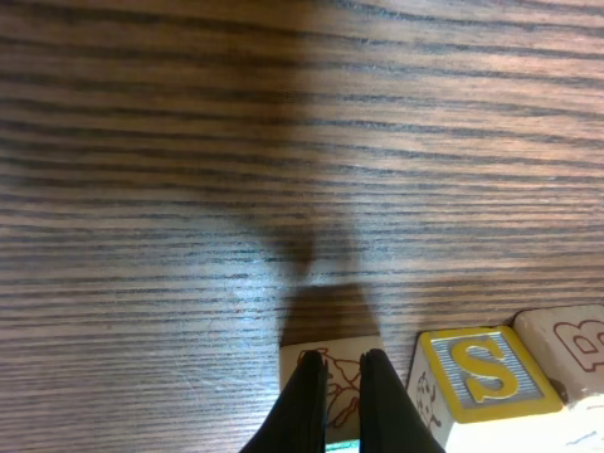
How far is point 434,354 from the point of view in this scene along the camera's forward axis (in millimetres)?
111

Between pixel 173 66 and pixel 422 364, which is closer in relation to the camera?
pixel 173 66

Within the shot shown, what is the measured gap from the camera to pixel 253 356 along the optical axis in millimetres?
118

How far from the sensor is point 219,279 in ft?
0.34

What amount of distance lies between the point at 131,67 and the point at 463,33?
6.1cm

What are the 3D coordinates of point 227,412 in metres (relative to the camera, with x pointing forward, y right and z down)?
(0.131, -0.023, 0.059)

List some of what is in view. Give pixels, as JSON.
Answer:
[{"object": "end block", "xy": [335, 369]}]

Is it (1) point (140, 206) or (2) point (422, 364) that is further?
(2) point (422, 364)

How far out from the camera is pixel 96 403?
4.85 inches

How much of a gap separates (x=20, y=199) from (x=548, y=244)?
4.88 inches

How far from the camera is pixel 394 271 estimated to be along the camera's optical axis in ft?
0.34

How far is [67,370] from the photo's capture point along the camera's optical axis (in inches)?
4.53

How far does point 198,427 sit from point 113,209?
81 millimetres

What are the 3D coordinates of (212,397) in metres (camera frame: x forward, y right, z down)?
(0.126, -0.027, 0.052)

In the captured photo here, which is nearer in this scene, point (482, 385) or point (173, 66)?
point (173, 66)

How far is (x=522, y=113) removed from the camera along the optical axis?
84 mm

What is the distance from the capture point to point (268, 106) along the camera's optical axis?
0.08 m

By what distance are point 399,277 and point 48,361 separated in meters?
0.10
